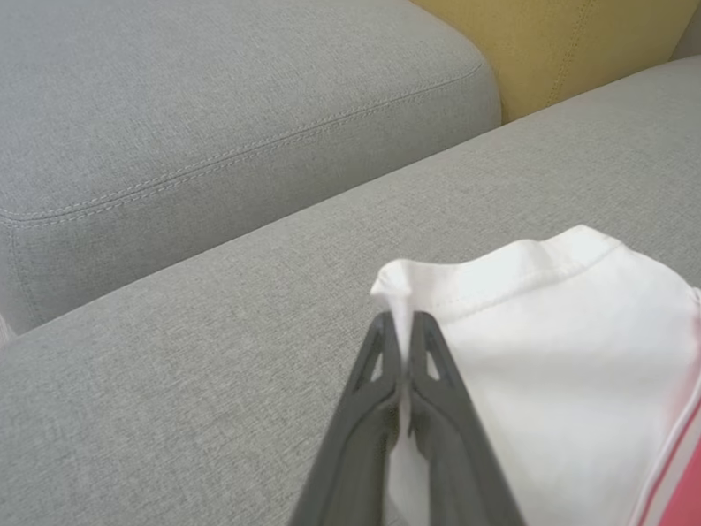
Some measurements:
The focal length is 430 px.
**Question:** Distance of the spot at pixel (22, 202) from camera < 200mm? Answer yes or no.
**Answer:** no

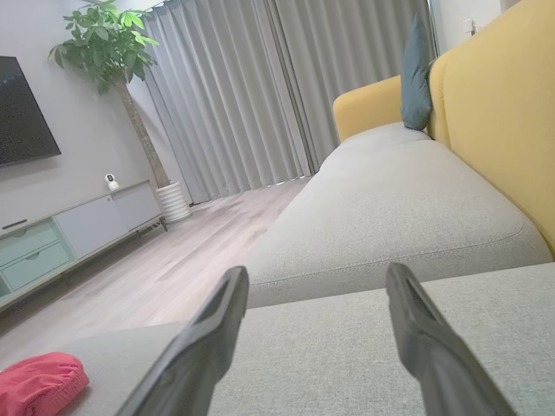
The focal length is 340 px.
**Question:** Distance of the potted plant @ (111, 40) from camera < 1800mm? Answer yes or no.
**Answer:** no

